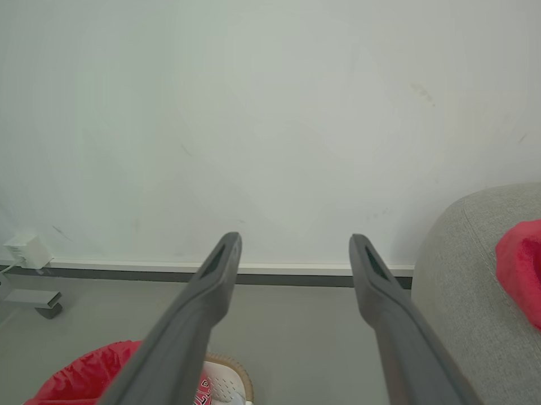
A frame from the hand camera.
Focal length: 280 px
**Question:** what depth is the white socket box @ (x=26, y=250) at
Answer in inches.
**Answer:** 31.8 in

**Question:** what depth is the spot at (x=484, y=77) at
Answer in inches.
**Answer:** 14.6 in

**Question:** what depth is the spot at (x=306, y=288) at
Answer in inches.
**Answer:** 26.1 in

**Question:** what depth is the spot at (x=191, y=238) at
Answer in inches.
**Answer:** 27.0 in

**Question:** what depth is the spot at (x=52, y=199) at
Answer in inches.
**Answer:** 28.8 in

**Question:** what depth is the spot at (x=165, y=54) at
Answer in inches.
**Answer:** 18.8 in

